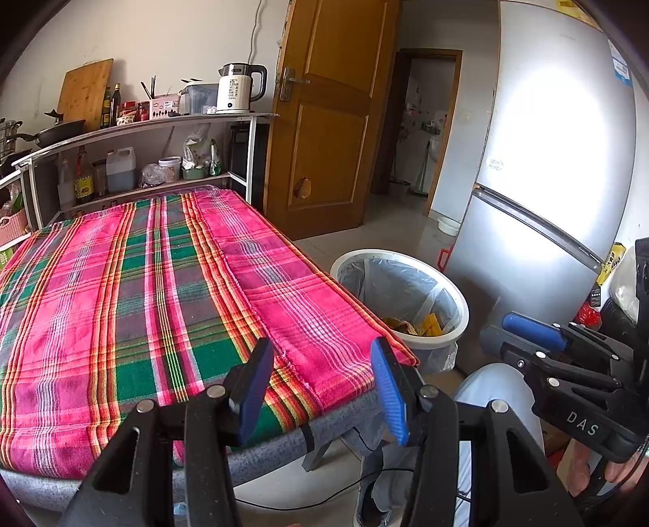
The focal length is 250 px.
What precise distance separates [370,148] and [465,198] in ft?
4.052

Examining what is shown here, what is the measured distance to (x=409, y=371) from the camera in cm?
8.9

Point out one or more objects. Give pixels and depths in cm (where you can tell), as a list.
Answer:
- bench (263, 450): 13.2 cm
- silver refrigerator (548, 182)

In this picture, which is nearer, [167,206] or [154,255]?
[154,255]

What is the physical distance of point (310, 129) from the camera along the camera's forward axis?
44.29 inches

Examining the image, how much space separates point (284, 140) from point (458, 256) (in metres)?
0.941

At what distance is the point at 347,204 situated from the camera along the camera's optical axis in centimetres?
159.4

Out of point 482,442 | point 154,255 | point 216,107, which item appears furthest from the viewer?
point 216,107

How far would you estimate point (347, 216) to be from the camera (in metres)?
1.657

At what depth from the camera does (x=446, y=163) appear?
208.8 cm

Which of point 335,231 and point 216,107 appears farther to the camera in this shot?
point 335,231

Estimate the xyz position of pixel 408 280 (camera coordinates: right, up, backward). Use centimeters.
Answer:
(17.7, -0.4, -48.4)

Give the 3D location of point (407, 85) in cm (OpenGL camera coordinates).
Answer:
(105.4, 236.5, -223.5)

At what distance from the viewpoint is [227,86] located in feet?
2.373

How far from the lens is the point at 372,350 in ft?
0.379

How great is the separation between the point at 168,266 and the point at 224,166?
1.193m

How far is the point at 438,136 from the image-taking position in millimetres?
2955

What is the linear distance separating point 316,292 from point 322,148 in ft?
3.976
